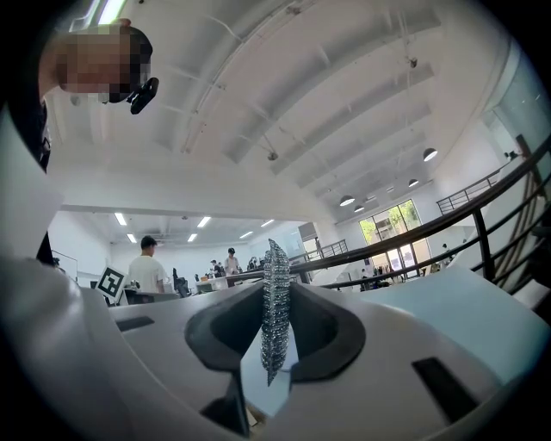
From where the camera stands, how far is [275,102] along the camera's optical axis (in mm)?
2140

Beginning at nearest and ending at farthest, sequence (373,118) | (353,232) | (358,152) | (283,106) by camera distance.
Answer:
(283,106) → (373,118) → (358,152) → (353,232)

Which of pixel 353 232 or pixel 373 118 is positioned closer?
pixel 373 118

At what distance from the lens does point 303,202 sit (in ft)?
17.226

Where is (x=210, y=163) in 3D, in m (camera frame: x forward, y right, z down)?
(2.708, -1.542, -1.303)

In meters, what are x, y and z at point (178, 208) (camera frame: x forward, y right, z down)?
(1.904, -1.668, -0.171)

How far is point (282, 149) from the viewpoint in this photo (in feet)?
11.511

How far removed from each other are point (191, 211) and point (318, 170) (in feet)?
14.676

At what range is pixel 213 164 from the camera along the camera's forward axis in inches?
107.89

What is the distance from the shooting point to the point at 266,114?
2.189m

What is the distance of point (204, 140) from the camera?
2.383 m

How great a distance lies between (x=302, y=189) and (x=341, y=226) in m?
3.136

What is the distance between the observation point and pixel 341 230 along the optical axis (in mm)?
6665

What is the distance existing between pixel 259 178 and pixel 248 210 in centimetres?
125.9

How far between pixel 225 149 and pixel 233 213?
165.1 centimetres

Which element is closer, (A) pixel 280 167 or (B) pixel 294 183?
(A) pixel 280 167

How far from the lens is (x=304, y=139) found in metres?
3.313
